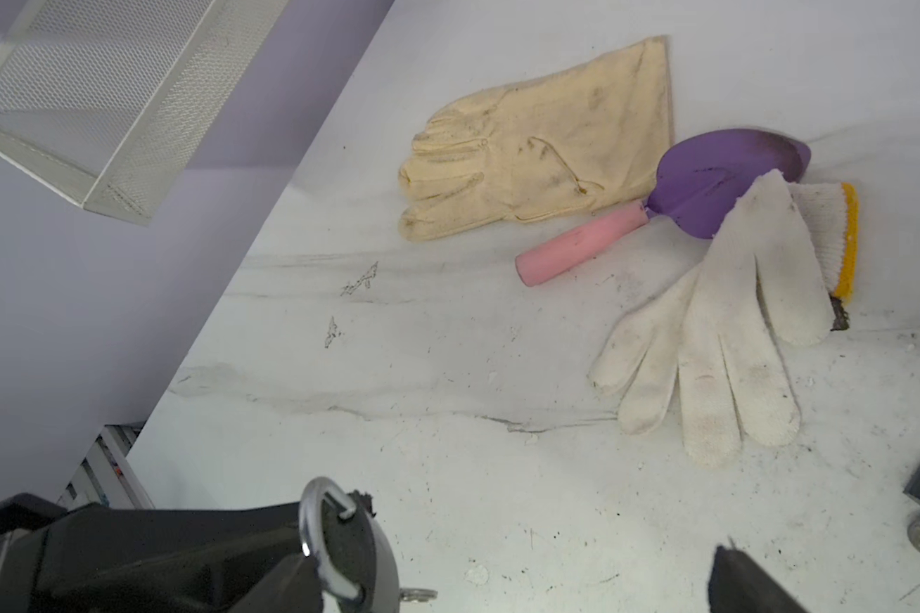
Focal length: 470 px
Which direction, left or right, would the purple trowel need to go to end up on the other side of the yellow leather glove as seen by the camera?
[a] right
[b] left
b
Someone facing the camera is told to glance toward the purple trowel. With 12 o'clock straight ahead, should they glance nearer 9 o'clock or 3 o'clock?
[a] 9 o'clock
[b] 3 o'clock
a
